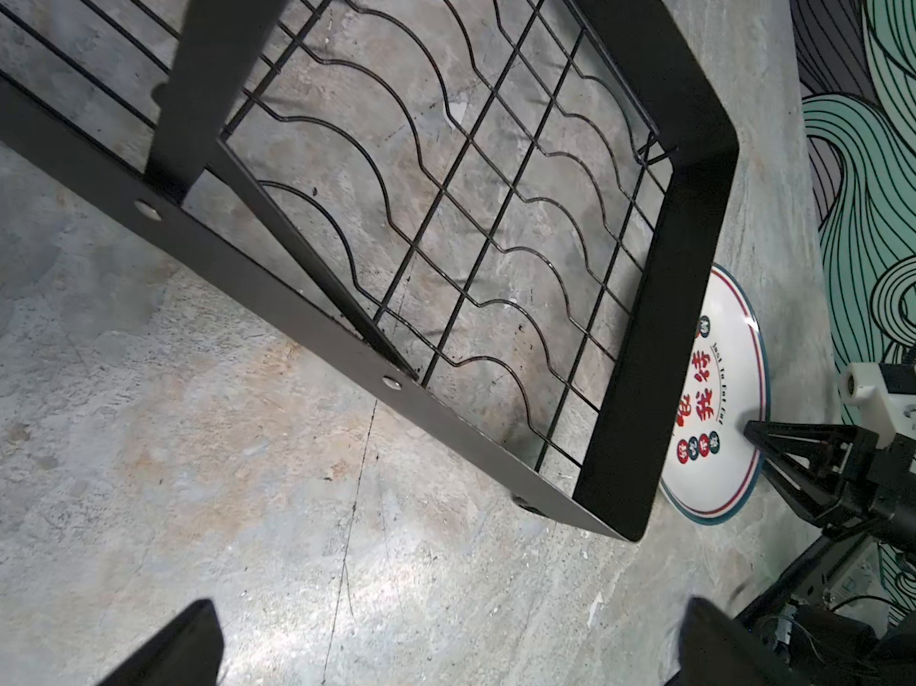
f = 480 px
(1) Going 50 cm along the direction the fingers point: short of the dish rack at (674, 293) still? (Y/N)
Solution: N
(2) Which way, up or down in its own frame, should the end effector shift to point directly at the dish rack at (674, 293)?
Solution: Move the gripper down.
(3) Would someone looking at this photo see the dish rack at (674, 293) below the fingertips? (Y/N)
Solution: N.
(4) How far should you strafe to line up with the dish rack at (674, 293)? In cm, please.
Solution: Best guess: 15 cm right.
